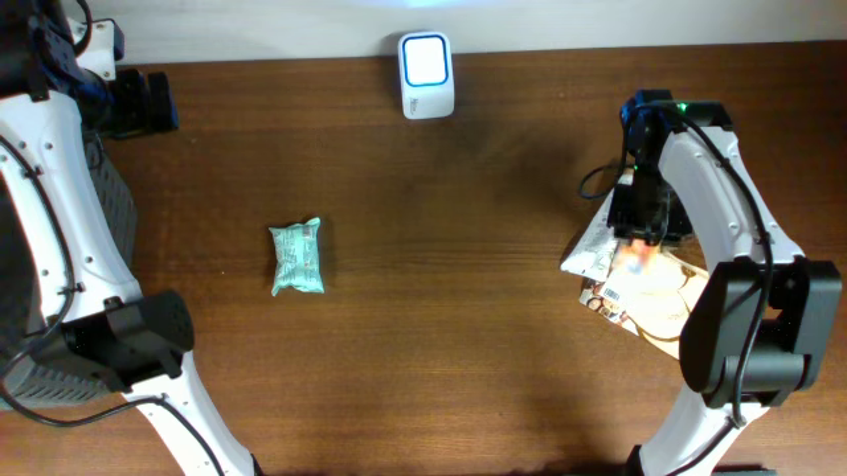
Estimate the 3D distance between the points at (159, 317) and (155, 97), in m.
0.279
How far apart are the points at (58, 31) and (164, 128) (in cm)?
14.1
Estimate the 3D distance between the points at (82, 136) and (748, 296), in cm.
65.8
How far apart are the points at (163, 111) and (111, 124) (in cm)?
5.5
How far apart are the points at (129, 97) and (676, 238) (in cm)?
66.8
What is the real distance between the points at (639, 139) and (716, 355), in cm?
25.3
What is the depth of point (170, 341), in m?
0.525
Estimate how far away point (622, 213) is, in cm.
78.4
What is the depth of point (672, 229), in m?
0.757
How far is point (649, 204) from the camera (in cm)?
73.2
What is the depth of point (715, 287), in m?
0.485
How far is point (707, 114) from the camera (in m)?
0.617
